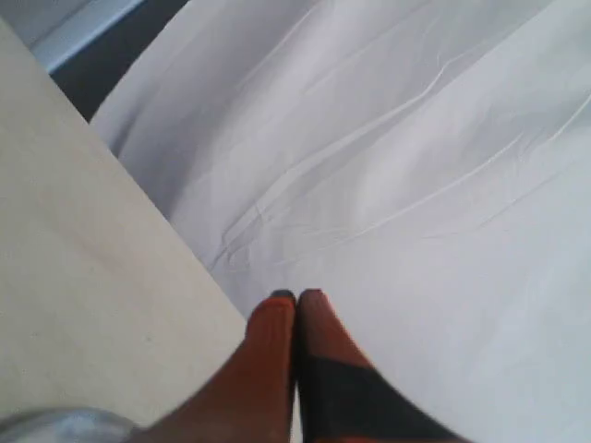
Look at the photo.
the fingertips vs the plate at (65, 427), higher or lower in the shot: higher
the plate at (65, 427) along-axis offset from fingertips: 13.5cm
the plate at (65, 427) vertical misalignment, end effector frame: 18.0cm down
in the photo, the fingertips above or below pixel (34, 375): above
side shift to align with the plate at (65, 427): 15.6cm left
